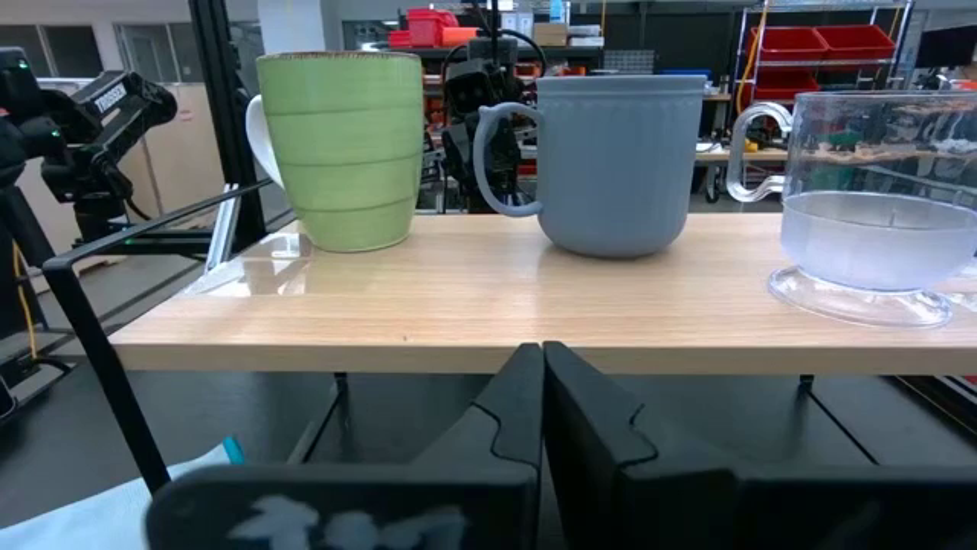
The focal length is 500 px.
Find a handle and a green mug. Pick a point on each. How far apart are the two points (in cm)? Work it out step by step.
Handle: at (535, 208), depth ≈ 27.4 cm
Green mug: at (333, 119), depth ≈ 25.2 cm
Offset across the image ≈ 11.3 cm
Depth offset = 27.4 − 25.2 = 2.2 cm
Straight-line distance = √(offset across the image² + depth offset²) = √(11.3² + 2.2²) = 11.5 cm
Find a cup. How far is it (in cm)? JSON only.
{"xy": [877, 188], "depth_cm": 18.3}
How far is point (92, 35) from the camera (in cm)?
353.2
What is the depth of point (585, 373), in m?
0.087
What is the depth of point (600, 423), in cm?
6.8
